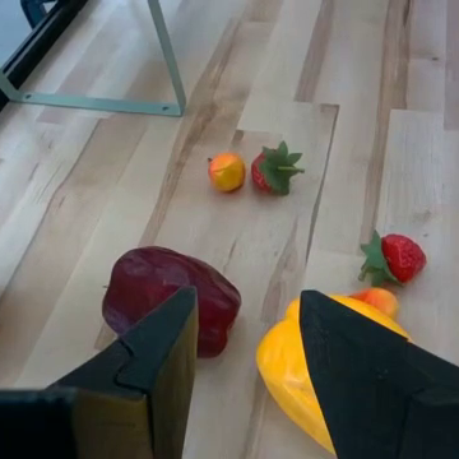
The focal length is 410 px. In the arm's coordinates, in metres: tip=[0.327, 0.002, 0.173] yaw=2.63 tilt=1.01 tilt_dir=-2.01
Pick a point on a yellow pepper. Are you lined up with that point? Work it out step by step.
Yellow pepper: pixel (279, 355)
Going straight down, the gripper lands at: (263, 437)
Offset right in the image ≈ 0.012 m
Offset up in the image ≈ 0.026 m
Image right, in the arm's axes = (cos(yaw), sin(yaw)) = (cos(2.63), sin(2.63)) = (-0.872, 0.490)
Image up, in the arm's axes = (-sin(yaw), cos(yaw)) = (-0.490, -0.872)
Move = offset right × image right + offset up × image up = 0.012 × (-0.872, 0.490) + 0.026 × (-0.490, -0.872) = (-0.023, -0.017) m
Target = tip + move = (0.327, 0.002) + (-0.023, -0.017) = (0.304, -0.015) m
Length of the move = √((-0.023)² + (-0.017)²) = 0.029 m
Lined up (within 0.02 m)? 0.029 ≥ 0.02, so no
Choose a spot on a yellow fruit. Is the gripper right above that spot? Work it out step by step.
Yellow fruit: pixel (226, 170)
Going straight down, the gripper lands at: (263, 437)
Offset right in the image ≈ -0.014 m
Offset up in the image ≈ 0.186 m
Image right, in the arm's axes = (cos(yaw), sin(yaw)) = (cos(2.63), sin(2.63)) = (-0.872, 0.490)
Image up, in the arm's axes = (-sin(yaw), cos(yaw)) = (-0.490, -0.872)
Move = offset right × image right + offset up × image up = -0.014 × (-0.872, 0.490) + 0.186 × (-0.490, -0.872) = (-0.079, -0.169) m
Target = tip + move = (0.327, 0.002) + (-0.079, -0.169) = (0.248, -0.167) m
Length of the move = √((-0.079)² + (-0.169)²) = 0.187 m
Lined up (within 0.02 m)? 0.187 ≥ 0.02, so no
